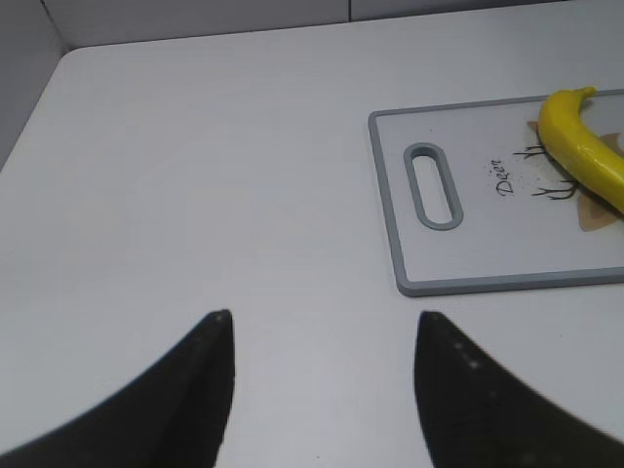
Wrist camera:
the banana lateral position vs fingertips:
228 millimetres to the right.
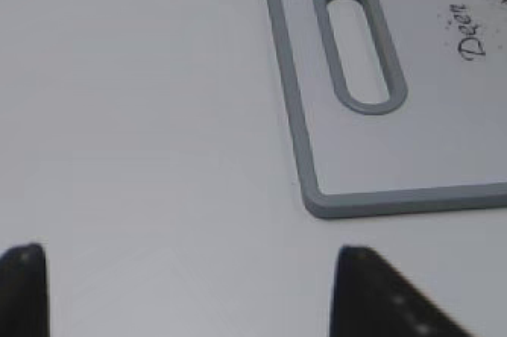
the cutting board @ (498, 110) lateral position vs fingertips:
171 millimetres to the right.
